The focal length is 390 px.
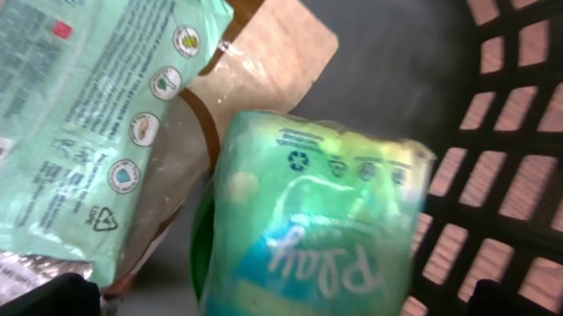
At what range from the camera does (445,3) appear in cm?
19.8

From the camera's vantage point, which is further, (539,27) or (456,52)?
(456,52)

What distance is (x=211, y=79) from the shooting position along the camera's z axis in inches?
6.76

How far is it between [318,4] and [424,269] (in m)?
0.137

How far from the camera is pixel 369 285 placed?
0.092 m

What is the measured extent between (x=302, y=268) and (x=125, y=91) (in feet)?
0.318

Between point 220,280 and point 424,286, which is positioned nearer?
point 220,280

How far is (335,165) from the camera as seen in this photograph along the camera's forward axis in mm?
88

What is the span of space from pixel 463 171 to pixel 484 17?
7.6 centimetres

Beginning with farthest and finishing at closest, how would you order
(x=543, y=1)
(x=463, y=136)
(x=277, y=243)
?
(x=463, y=136) → (x=543, y=1) → (x=277, y=243)

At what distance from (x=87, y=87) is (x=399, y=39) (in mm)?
152

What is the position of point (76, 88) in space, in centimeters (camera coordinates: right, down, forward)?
(-7.4, -2.5, 13.9)

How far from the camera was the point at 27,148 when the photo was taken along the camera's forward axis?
13.3 cm

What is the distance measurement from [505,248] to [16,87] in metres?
0.181

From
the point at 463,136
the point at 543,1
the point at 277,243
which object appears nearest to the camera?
the point at 277,243

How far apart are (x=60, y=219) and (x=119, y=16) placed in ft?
0.253

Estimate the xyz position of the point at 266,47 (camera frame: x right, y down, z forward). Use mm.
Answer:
(-7, -51, 182)

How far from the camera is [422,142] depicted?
20.7 cm

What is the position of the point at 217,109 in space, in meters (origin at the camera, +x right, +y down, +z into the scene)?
(-0.029, -0.021, 0.175)

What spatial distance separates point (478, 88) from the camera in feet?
0.635

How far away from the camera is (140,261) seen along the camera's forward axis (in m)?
0.178

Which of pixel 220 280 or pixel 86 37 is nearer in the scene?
pixel 220 280

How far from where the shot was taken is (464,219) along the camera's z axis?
164mm
